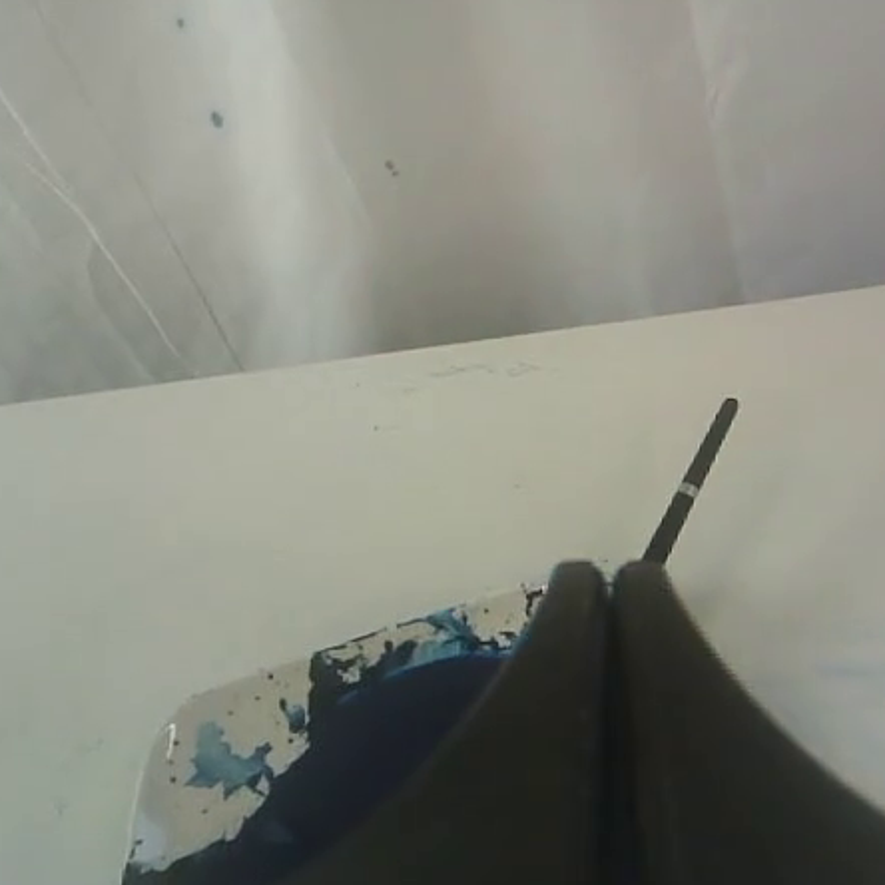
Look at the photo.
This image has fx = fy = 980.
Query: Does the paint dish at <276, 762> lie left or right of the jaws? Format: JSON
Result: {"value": "left"}
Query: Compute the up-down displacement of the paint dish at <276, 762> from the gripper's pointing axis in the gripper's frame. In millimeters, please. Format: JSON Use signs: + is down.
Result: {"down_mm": 237}
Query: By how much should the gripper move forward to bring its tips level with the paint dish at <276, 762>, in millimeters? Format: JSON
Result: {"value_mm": 249}
